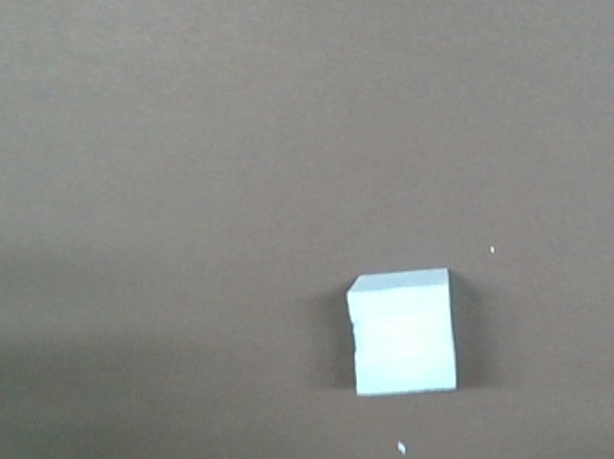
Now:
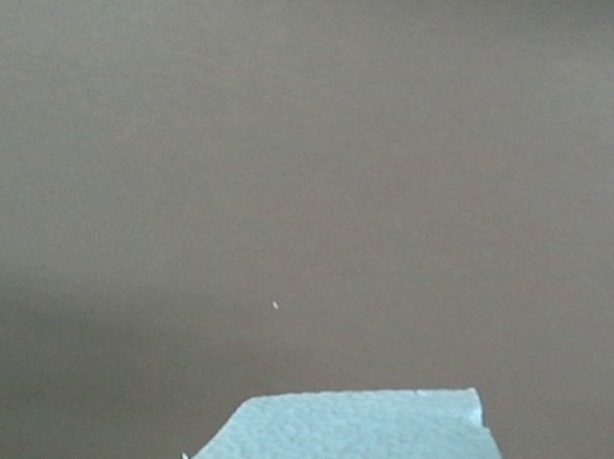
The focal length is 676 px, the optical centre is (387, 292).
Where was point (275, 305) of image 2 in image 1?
[492, 248]
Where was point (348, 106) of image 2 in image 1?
out of view
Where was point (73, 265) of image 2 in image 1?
[248, 238]
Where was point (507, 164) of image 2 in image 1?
out of view
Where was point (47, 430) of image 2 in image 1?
[237, 438]
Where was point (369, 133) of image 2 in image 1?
[587, 20]
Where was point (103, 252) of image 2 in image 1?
[281, 218]
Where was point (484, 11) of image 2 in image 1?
out of view
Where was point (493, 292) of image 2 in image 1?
out of view
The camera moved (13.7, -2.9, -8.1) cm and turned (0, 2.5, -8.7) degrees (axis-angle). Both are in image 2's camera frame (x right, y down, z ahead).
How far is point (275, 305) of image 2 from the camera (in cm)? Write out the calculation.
In image 1: (492, 248)
Lens distortion: small
With the camera's turn undone = (492, 248) rotated by (0, -2.5, 8.7) degrees = (467, 262)
Shift in x = 467 − 275 = 192 px
Pixels from centre = 467 − 387 = 80 px
Depth = (focal length × move right − pixels from centre × move ahead) ÷ shift = (676 × 13.7 − 80 × (-8.1)) ÷ 192 = (9261.2 − (-648)) ÷ 192 = 9909.2 ÷ 192 = 51.6 cm
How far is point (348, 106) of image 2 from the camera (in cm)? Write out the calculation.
In image 1: out of view, so can't triangulate
Depth ≈ 48.2 cm
